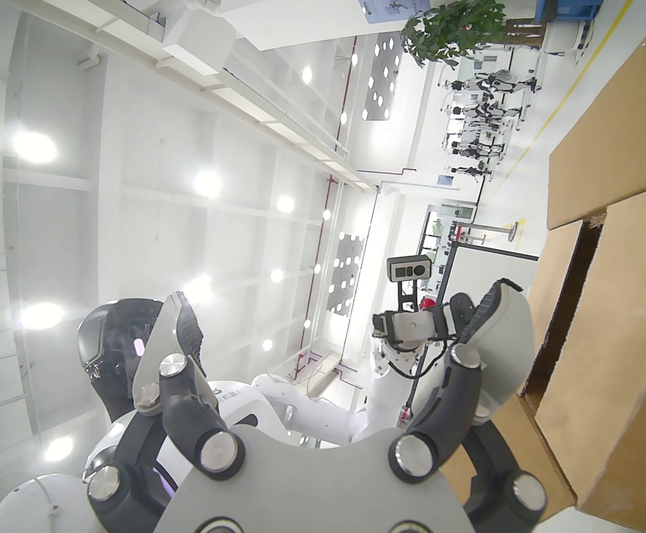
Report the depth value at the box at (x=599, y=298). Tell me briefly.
Somewhere near 0.23 metres.
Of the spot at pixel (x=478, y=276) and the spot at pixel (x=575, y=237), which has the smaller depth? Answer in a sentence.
The spot at pixel (x=575, y=237) is in front.
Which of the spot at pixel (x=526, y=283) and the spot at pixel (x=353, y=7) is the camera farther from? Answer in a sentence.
The spot at pixel (x=353, y=7) is further.
